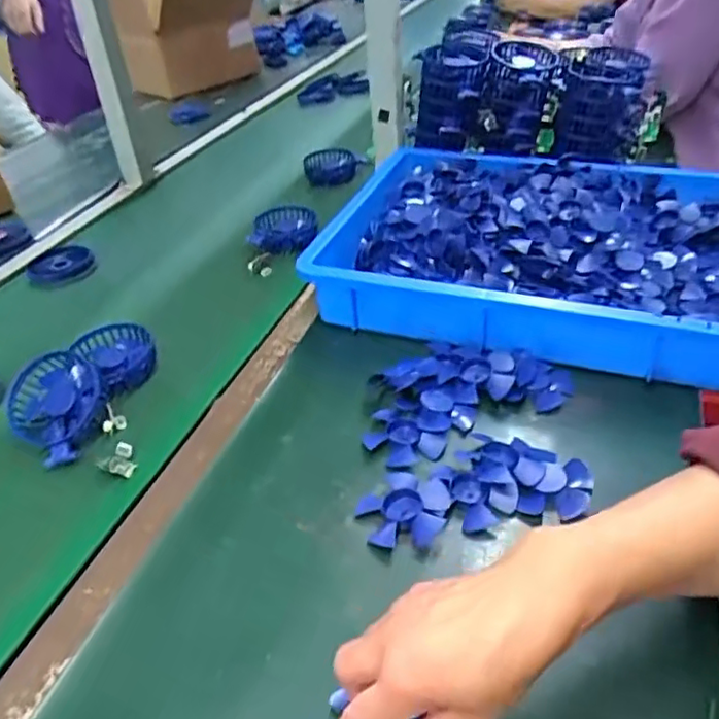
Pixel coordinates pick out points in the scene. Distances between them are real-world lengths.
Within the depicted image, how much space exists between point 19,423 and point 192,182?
0.722 meters

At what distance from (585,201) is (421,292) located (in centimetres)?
30.1

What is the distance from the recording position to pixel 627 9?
111.0 cm

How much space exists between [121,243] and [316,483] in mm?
708

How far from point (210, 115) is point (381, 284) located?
1.050 metres

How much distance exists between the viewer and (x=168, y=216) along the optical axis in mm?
1124

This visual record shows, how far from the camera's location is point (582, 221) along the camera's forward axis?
739mm

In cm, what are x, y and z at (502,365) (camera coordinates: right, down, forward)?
(13.6, 0.5, 59.9)

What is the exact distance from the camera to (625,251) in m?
0.726

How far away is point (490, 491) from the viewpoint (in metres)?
0.495

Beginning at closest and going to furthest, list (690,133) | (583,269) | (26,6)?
(583,269) < (690,133) < (26,6)

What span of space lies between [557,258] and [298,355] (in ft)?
1.004

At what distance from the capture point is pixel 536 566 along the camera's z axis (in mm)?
327

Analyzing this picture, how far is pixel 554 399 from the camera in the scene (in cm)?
58.4

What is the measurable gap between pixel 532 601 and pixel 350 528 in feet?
0.642

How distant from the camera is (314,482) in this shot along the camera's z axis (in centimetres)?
52.3

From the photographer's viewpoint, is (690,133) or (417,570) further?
(690,133)

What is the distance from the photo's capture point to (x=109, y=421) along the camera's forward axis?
588mm

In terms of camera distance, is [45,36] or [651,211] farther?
[45,36]

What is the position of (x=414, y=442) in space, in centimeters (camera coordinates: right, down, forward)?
(4.8, 7.3, 55.1)

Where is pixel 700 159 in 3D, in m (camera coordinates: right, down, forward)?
(0.618, -0.363, 1.137)

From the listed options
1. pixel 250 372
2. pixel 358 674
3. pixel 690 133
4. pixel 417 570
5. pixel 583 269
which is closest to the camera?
pixel 358 674

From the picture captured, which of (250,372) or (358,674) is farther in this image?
(250,372)
